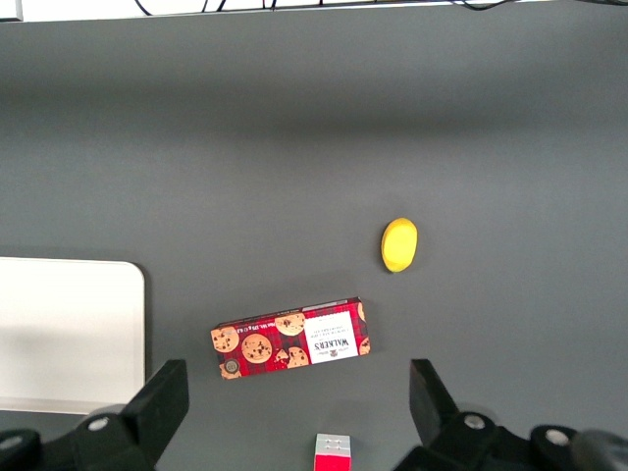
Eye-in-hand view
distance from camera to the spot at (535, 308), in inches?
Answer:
That's 23 inches.
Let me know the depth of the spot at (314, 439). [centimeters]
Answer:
Roughly 63 centimeters from the viewpoint.
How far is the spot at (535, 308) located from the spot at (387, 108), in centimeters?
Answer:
approx 38 centimeters
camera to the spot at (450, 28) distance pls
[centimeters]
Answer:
Estimated at 57 centimeters.
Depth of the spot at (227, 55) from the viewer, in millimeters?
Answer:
The spot at (227, 55) sits about 583 millimeters away.
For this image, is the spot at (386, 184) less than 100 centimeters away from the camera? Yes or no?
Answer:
yes
